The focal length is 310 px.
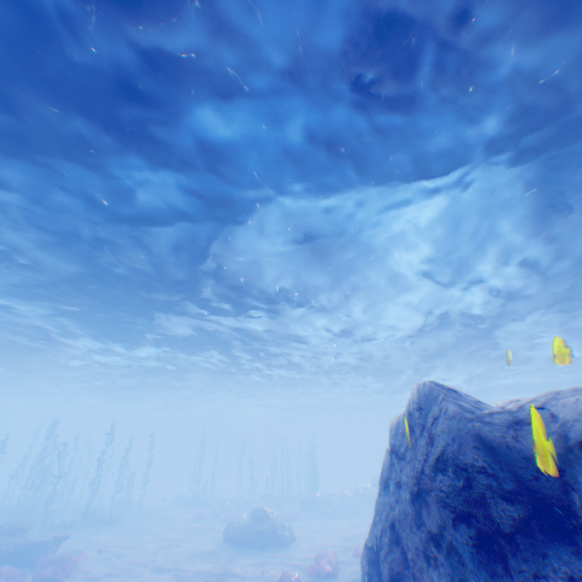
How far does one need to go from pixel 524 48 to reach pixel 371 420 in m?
71.4

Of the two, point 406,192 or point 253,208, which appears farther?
point 253,208

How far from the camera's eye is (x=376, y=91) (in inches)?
269

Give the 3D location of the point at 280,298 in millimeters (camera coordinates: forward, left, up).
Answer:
(15977, 532, -365)

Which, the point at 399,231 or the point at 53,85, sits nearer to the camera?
the point at 53,85

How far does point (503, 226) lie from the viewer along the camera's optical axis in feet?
35.3

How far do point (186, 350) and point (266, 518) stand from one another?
13534 millimetres

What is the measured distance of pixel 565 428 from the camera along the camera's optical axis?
4153mm

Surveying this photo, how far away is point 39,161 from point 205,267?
648cm

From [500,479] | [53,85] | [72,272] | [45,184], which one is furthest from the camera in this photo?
[72,272]

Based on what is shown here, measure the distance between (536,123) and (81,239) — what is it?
48.9 ft

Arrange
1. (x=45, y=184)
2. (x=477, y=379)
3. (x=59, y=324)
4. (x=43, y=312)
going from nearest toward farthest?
(x=45, y=184) → (x=43, y=312) → (x=59, y=324) → (x=477, y=379)

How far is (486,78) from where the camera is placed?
659 centimetres

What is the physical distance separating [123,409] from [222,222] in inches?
2446

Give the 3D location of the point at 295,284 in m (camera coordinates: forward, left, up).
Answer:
(14.69, -0.20, 0.31)

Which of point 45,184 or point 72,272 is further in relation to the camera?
point 72,272

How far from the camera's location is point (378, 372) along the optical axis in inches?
1167

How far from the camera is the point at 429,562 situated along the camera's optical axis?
4.92 meters

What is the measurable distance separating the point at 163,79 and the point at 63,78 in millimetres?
2203

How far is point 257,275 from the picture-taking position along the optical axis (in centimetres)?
1396

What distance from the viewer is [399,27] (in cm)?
580

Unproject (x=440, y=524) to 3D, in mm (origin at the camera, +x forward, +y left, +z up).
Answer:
(4869, -2349, -3656)

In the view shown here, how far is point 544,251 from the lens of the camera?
12.0m
